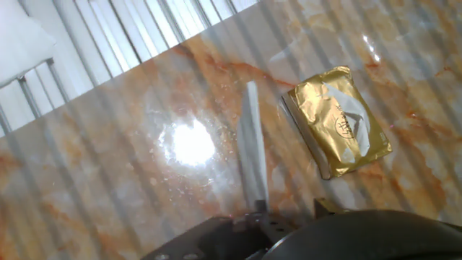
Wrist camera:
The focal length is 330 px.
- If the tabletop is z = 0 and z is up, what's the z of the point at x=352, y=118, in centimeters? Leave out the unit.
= 6.4
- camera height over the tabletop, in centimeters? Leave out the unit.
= 47.0
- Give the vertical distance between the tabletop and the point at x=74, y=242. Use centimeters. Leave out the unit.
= 0.0
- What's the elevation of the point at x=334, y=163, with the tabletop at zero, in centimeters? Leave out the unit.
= 5.4
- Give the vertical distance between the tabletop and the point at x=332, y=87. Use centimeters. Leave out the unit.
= 6.0
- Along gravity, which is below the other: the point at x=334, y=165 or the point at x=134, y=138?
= point at x=134, y=138
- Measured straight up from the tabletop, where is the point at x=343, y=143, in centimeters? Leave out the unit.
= 6.2
